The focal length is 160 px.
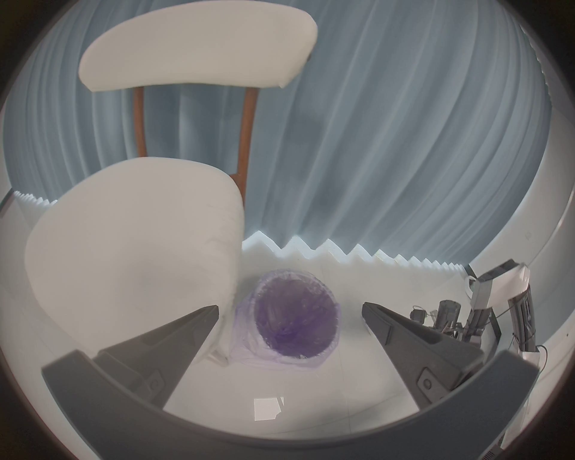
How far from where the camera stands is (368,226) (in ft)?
2.257

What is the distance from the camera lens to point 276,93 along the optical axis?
34.6 cm

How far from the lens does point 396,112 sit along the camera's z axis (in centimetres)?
33.4

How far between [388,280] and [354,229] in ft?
1.394

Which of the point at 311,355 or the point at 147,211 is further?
the point at 311,355

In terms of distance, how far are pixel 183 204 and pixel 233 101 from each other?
398 millimetres

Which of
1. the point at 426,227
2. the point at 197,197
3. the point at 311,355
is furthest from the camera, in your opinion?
the point at 426,227

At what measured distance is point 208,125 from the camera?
39.7 centimetres

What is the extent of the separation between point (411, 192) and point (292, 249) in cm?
67.2

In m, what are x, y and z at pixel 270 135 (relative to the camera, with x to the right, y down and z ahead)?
(-0.054, -0.300, 0.442)

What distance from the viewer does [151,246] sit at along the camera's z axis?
0.139 meters

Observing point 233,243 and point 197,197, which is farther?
point 197,197

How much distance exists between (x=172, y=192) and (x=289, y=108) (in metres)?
0.431

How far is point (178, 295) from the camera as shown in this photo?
0.387 feet

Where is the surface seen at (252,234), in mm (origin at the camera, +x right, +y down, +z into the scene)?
(-173, 23, 751)

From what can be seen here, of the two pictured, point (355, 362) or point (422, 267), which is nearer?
point (355, 362)

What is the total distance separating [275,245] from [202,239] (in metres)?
0.617

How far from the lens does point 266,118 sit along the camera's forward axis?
1.264ft

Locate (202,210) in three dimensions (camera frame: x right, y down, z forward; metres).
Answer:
(-0.119, -0.028, 0.200)

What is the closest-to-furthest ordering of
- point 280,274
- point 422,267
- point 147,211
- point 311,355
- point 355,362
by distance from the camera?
point 147,211, point 311,355, point 280,274, point 355,362, point 422,267

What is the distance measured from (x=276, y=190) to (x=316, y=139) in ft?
0.838

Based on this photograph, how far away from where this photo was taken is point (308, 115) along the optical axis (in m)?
0.394

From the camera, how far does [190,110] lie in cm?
31.2
